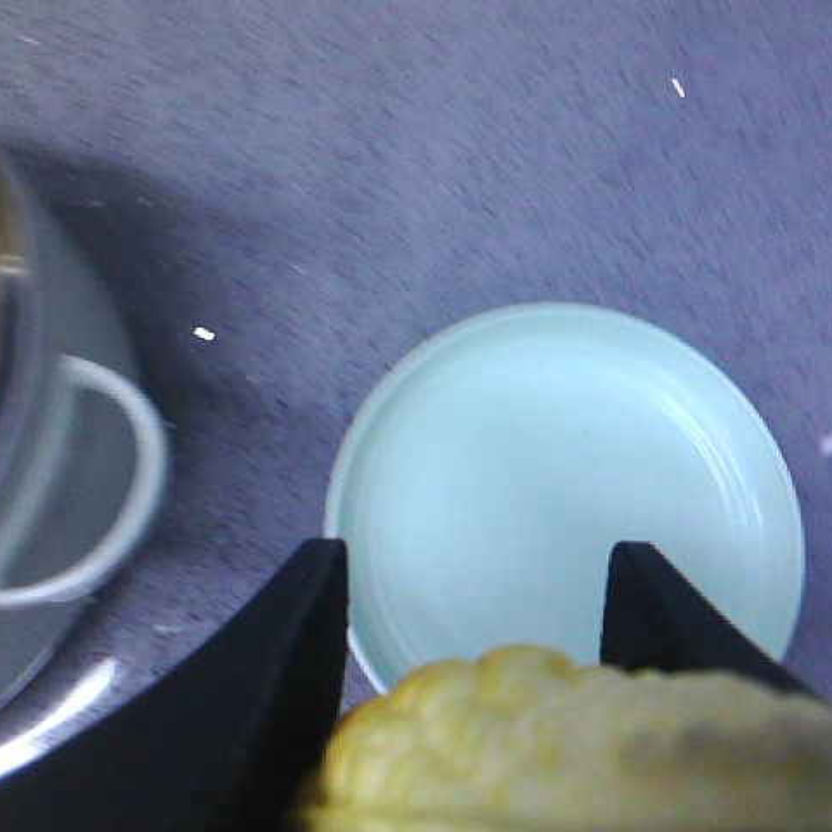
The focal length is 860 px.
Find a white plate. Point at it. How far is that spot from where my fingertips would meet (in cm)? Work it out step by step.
Where the fingertips would meet: at (485, 602), depth: about 12.0 cm
White plate: at (541, 434), depth: about 39.0 cm
Forward = object depth - fingertip depth = 39.0 - 12.0 = 27.0 cm
Right of the fingertips: about 2.6 cm
Down from the fingertips: about -0.9 cm
Distance = sqrt(forward^2 + right^2 + down^2) = sqrt(27.0^2 + 2.6^2 + (-0.9)^2) = 27.1 cm
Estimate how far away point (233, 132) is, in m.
0.43
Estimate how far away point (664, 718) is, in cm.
6.0
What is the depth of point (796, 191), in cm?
46.2
